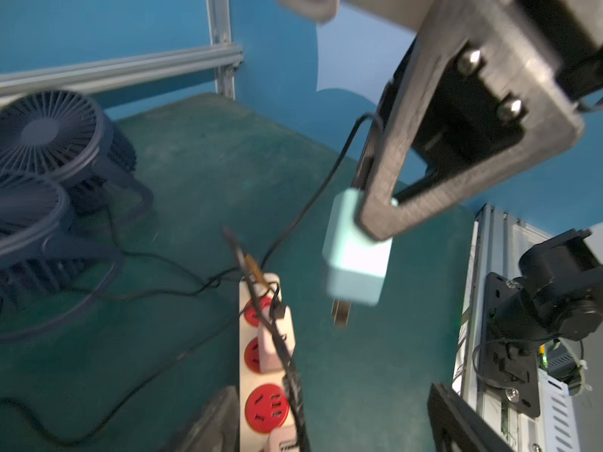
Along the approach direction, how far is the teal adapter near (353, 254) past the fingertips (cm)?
1.9

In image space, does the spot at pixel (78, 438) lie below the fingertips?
yes

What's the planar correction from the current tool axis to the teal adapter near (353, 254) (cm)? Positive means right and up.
[0.7, 4.1]

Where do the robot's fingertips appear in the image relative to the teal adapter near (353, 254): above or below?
below

